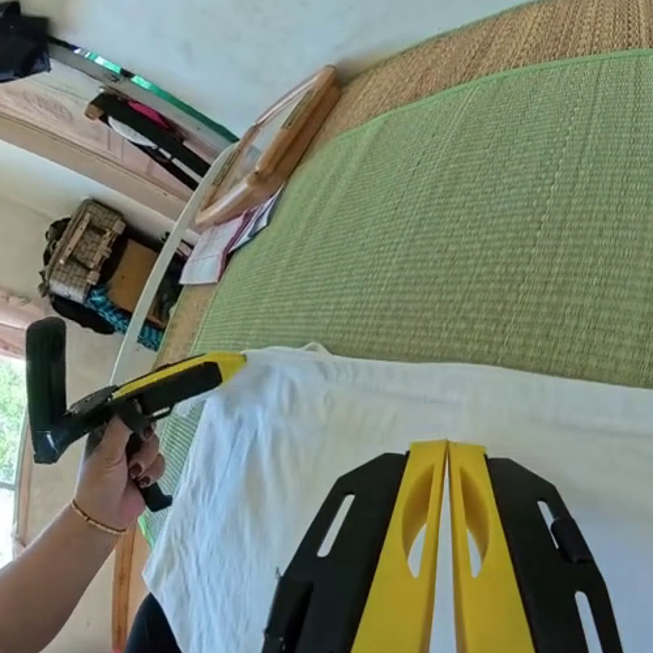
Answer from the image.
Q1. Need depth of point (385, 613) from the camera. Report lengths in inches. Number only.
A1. 2.1

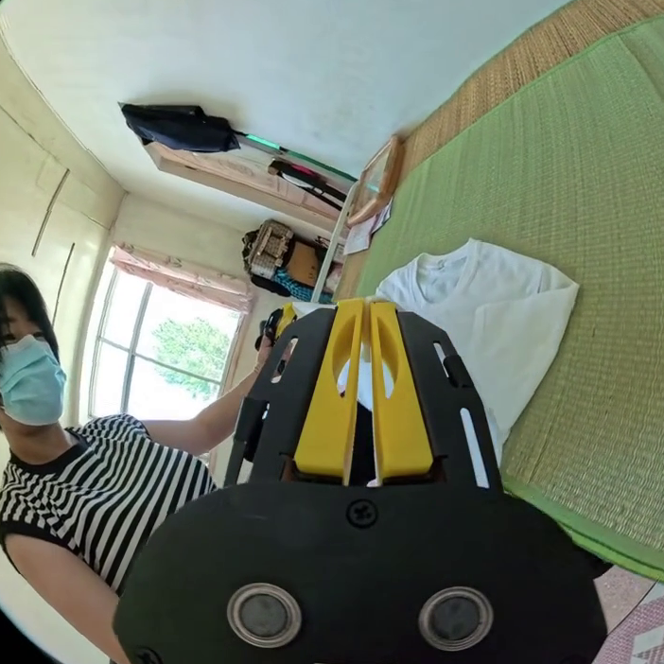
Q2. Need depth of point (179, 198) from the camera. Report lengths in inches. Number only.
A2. 104.1

